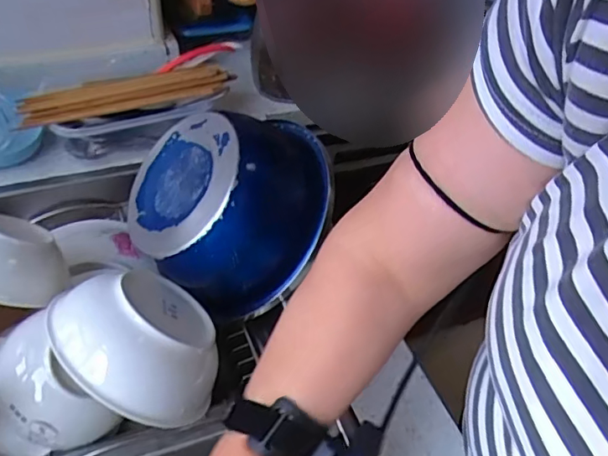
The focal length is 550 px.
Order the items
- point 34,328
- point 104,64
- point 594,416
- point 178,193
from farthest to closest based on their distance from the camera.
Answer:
point 104,64
point 178,193
point 34,328
point 594,416

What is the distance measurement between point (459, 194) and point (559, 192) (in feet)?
0.177

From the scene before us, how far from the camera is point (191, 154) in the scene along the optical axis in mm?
541

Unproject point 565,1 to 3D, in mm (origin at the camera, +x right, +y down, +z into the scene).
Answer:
(102, -89, 218)

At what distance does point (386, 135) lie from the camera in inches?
35.47

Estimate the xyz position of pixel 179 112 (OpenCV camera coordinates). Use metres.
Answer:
(-0.151, -0.139, 0.664)

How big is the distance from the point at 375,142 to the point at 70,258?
0.511m

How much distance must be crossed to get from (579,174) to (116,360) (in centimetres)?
36.3

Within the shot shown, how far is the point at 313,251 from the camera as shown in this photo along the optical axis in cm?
53.0

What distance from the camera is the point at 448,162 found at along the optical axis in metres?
0.289

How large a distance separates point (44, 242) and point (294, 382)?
0.302m

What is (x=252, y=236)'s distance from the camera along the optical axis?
52.1cm

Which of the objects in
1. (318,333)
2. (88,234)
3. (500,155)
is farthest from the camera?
(88,234)

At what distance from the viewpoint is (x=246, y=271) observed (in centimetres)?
53.2

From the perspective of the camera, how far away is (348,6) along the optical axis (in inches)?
26.51

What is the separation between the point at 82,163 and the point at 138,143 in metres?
0.072

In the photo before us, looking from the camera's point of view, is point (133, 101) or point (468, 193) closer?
point (468, 193)

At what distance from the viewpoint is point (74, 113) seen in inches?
24.51

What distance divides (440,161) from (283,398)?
16.9cm

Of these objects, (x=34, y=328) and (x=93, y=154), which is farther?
(x=93, y=154)

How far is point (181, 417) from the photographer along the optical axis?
0.460 m

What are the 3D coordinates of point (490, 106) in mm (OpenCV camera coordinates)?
(86, -56, 257)

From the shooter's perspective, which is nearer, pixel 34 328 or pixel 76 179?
pixel 34 328
